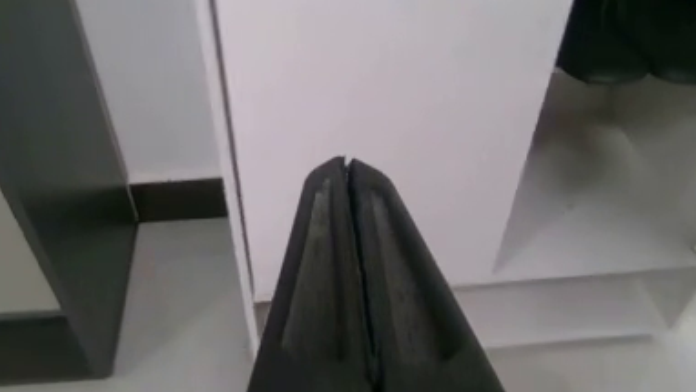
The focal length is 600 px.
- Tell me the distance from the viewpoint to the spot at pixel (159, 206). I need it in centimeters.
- Approximately 59.7 centimeters.
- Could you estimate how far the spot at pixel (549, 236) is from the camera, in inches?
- Approximately 19.1 inches.
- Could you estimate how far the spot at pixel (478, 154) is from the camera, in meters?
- Approximately 0.365 meters.
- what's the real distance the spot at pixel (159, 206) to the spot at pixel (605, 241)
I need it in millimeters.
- Approximately 410 millimeters.
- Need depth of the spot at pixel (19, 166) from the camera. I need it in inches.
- Approximately 13.6 inches.
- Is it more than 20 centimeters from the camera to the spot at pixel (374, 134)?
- Yes.
